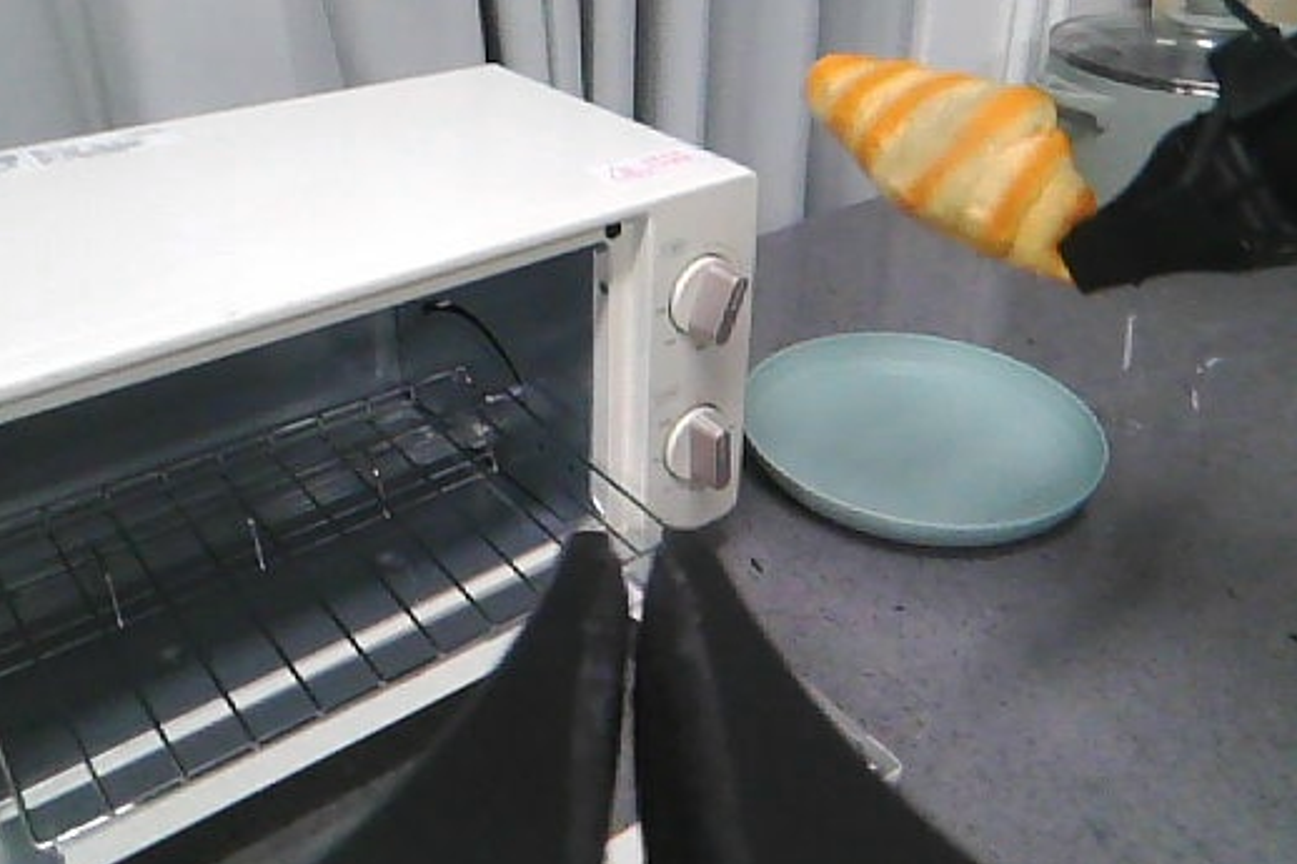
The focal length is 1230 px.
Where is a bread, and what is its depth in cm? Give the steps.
Position in the image: (950, 159)
Opposite edges: (924, 222), (973, 75)
Span in the image = sqrt((973 - 924)**2 + (222 - 75)**2) = 155 px
Real span ~ 5.9 cm
Depth = focal length * real span / span in the image = 1230 * 5.9 / 155 = 46.8 cm
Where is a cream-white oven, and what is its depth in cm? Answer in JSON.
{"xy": [286, 256], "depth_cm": 42.9}
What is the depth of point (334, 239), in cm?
44.3
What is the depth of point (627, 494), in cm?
53.9
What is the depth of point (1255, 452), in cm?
70.6
